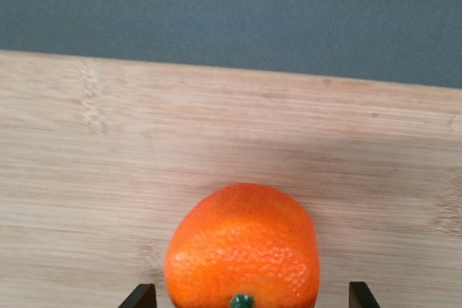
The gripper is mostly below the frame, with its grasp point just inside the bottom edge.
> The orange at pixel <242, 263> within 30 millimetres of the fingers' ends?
no
